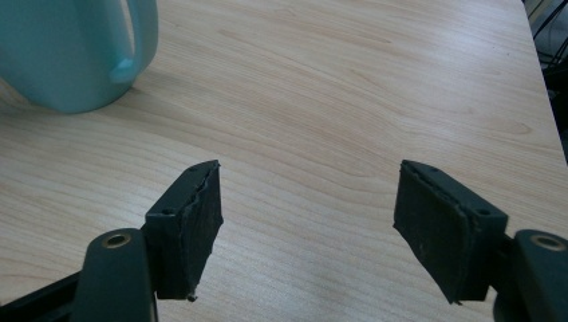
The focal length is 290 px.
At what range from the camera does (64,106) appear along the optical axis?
0.578ft

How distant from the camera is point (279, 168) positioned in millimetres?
173

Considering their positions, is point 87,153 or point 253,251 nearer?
point 253,251

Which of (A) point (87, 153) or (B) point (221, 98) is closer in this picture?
(A) point (87, 153)

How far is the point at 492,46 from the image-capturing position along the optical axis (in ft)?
0.901

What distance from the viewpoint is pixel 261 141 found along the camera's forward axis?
18.3cm

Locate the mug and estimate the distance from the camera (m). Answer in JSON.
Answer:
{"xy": [66, 54], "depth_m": 0.148}

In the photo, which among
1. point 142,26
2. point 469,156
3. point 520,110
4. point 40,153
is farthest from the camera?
point 520,110

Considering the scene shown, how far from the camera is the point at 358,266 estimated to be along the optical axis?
5.67 inches

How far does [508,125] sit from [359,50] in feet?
0.417

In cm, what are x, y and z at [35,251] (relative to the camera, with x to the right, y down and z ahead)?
(-11.5, 4.2, 13.4)

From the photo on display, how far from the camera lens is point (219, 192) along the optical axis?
0.318 feet

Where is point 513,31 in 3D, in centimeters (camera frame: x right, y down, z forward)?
(23.4, -13.1, 29.4)

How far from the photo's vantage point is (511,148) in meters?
0.200

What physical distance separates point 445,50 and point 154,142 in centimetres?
25.7

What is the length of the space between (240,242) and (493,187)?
158 millimetres

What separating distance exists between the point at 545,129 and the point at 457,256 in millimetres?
215

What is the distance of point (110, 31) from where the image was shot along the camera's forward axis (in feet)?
0.496
